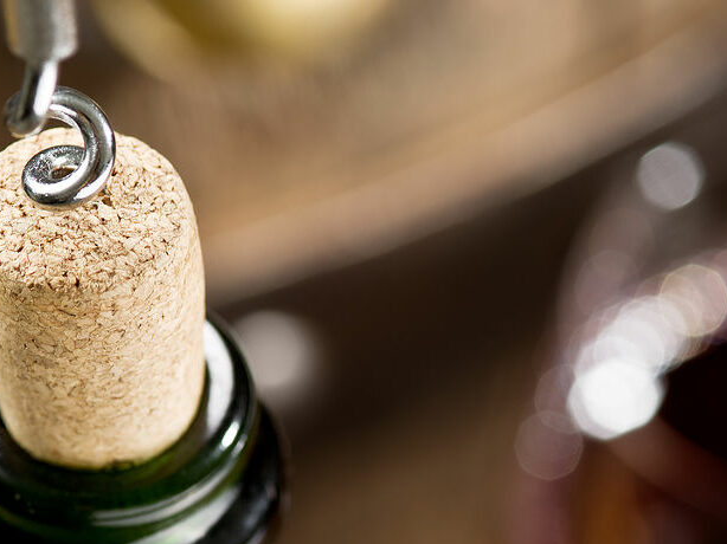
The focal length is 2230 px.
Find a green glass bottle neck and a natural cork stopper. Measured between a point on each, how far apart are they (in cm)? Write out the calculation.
Green glass bottle neck: at (111, 507), depth ~ 20.2 cm
Natural cork stopper: at (90, 308), depth ~ 18.8 cm
Difference in the image plane ~ 1.8 cm
Depth difference = 20.2 - 18.8 = 1.4 cm
Distance = sqrt(difference in the image plane**2 + depth difference**2) = sqrt(1.8**2 + 1.4**2) = 2.3 cm
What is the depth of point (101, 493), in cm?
20.3
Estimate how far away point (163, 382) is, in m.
0.198
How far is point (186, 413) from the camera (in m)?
0.204
